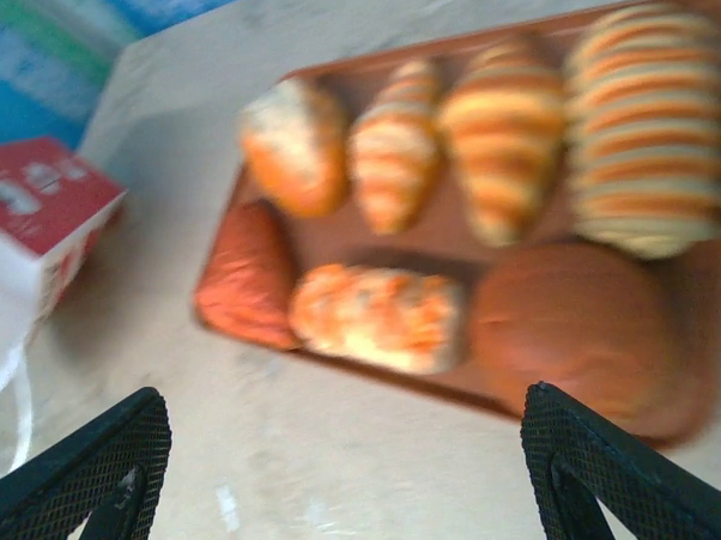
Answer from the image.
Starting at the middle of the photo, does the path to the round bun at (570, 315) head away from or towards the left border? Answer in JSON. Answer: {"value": "away from"}
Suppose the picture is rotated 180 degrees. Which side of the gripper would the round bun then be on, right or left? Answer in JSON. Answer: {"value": "left"}
